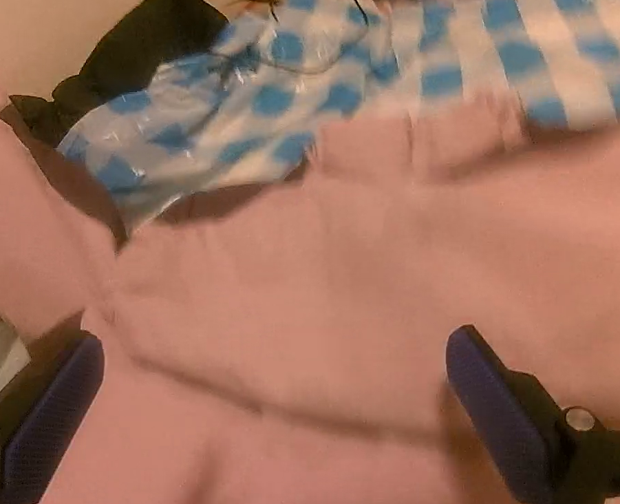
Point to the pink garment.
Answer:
(342,277)

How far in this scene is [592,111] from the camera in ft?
1.059

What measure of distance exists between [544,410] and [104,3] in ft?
3.520

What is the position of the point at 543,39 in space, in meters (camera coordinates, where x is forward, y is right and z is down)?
(0.431, 0.304, -0.257)

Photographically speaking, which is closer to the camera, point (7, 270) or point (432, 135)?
point (7, 270)

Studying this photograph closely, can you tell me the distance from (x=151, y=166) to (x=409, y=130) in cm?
32.6

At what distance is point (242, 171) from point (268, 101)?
0.466ft

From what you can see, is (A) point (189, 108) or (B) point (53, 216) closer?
(B) point (53, 216)

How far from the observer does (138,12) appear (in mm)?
560

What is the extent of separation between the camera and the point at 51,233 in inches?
11.90

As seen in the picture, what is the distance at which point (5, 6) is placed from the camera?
0.589m

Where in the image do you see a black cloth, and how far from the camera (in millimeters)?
(150, 37), 571 millimeters

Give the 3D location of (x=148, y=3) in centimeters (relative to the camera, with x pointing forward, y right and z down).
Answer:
(56.8, -25.7, -39.9)

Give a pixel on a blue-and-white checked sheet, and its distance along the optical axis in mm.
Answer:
(582, 45), 397 mm

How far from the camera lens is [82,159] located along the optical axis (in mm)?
491

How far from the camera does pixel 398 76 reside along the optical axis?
561mm

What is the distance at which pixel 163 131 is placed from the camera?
54.2cm

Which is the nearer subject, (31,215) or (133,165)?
(31,215)

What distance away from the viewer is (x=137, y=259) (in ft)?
1.090

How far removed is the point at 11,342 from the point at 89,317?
0.492ft
